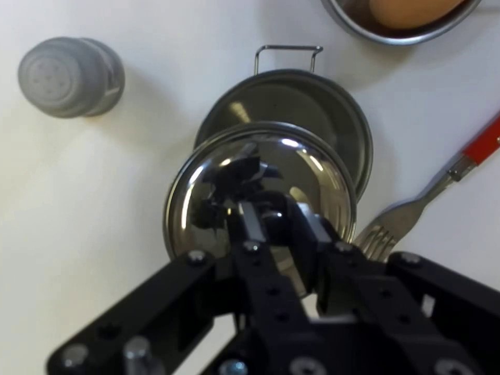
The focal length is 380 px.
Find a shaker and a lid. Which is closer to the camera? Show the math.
Shaker: at (71, 77), depth ≈ 16.4 cm
Lid: at (273, 156), depth ≈ 18.5 cm
Comparison: 16.4 < 18.5
Closer: shaker
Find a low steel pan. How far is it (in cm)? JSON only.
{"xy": [309, 98], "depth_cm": 22.1}
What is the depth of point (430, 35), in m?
0.21
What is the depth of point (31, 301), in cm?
26.8
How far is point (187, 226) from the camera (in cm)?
18.6
